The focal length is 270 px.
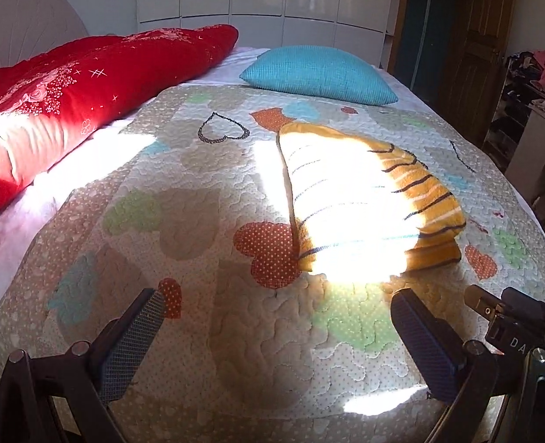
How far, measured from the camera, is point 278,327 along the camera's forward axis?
0.227 m

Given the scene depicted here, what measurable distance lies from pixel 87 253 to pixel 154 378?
173 mm

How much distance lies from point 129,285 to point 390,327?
0.262 metres

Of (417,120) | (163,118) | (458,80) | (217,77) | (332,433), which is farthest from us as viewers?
(458,80)

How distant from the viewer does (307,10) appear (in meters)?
1.604

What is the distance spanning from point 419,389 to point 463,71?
323.4 cm

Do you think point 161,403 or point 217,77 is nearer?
point 161,403

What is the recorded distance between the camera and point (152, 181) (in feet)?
1.227

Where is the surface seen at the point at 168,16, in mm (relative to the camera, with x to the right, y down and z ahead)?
(-897, -1719, 1660)

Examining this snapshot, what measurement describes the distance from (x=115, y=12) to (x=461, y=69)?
3424 millimetres

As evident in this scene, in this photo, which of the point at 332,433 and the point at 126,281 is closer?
the point at 332,433

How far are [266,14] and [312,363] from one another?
2.265m

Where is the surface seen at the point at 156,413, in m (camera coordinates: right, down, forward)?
(-0.095, 0.157, 0.162)

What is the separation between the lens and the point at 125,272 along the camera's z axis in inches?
9.93

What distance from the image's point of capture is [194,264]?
0.274 metres

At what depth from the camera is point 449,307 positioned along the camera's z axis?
24.2 centimetres

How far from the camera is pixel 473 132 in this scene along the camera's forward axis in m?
2.010

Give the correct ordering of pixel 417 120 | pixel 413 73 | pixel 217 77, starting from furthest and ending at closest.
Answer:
pixel 413 73 → pixel 217 77 → pixel 417 120

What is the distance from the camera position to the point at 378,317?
0.235 m

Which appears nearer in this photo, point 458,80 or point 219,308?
point 219,308

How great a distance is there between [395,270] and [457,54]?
3339 millimetres

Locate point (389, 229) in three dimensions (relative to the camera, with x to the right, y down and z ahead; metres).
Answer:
(0.120, 0.009, 0.257)

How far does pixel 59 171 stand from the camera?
1.251 feet
